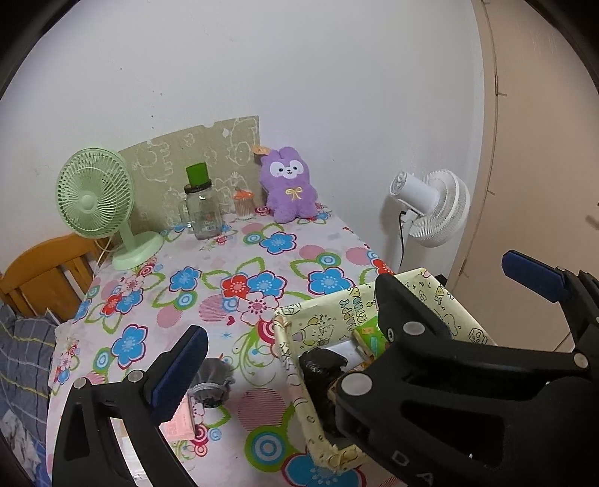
Operator: how wide would u say the purple plush bunny is
(in cm) No need to be exact. Format: JSON
Robot: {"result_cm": 12}
Operator: Farther one, the purple plush bunny or the cloth near [227, 283]? Format: JSON
Robot: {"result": "purple plush bunny"}
Operator: Distance from the purple plush bunny near [283, 173] to the cloth near [227, 283]? (in cm) No need to be exact. Format: JSON
Robot: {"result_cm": 32}
